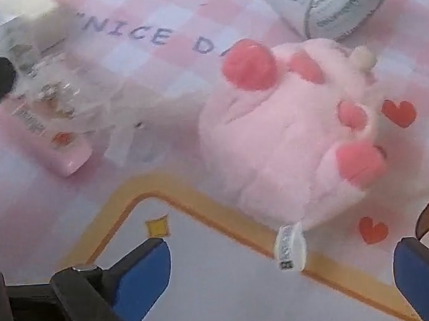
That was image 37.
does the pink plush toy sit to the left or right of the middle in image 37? right
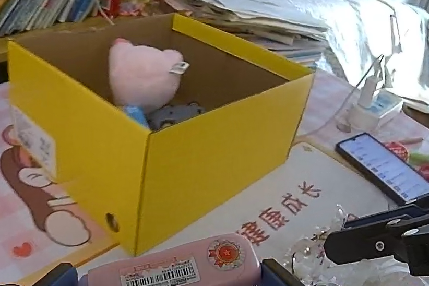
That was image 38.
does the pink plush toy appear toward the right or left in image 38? left
